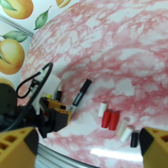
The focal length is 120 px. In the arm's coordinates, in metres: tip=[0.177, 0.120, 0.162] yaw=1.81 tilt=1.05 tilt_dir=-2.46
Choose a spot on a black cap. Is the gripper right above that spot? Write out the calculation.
Black cap: pixel (134, 139)
Spot straight below the gripper: (137, 129)
Gap right in the image ~ -0.005 m
Gap up in the image ~ -0.019 m
Image right, in the arm's axes = (cos(yaw), sin(yaw)) = (cos(1.81), sin(1.81)) = (-0.237, 0.972)
Image up, in the arm's axes = (-sin(yaw), cos(yaw)) = (-0.972, -0.237)
Move = gap right * image right + gap up * image up = -0.005 * (-0.237, 0.972) + (-0.019) * (-0.972, -0.237) = (0.020, 0.000) m
Goal = tip + move = (0.177, 0.120) + (0.020, 0.000) = (0.197, 0.120) m
Distance to move = sqrt(0.020**2 + 0.000**2) = 0.02000 m
Lined up (within 0.02 m)? 0.02000 >= 0.02, so no
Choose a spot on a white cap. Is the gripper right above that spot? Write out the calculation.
White cap: pixel (126, 134)
Spot straight below the gripper: (137, 129)
Gap right in the image ~ -0.022 m
Gap up in the image ~ -0.007 m
Image right, in the arm's axes = (cos(yaw), sin(yaw)) = (cos(1.81), sin(1.81)) = (-0.237, 0.972)
Image up, in the arm's axes = (-sin(yaw), cos(yaw)) = (-0.972, -0.237)
Move = gap right * image right + gap up * image up = -0.022 * (-0.237, 0.972) + (-0.007) * (-0.972, -0.237) = (0.012, -0.020) m
Goal = tip + move = (0.177, 0.120) + (0.012, -0.020) = (0.189, 0.100) m
Distance to move = sqrt(0.012**2 + (-0.020)**2) = 0.023 m
Lined up (within 0.02 m)? 0.023 >= 0.02, so no
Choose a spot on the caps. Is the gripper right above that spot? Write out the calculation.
Caps: pixel (114, 121)
Spot straight below the gripper: (137, 129)
Gap right in the image ~ -0.048 m
Gap up in the image ~ 0.023 m
Image right, in the arm's axes = (cos(yaw), sin(yaw)) = (cos(1.81), sin(1.81)) = (-0.237, 0.972)
Image up, in the arm's axes = (-sin(yaw), cos(yaw)) = (-0.972, -0.237)
Move = gap right * image right + gap up * image up = -0.048 * (-0.237, 0.972) + 0.023 * (-0.972, -0.237) = (-0.011, -0.052) m
Goal = tip + move = (0.177, 0.120) + (-0.011, -0.052) = (0.166, 0.068) m
Distance to move = sqrt((-0.011)**2 + (-0.052)**2) = 0.053 m
Lined up (within 0.02 m)? 0.053 >= 0.02, so no
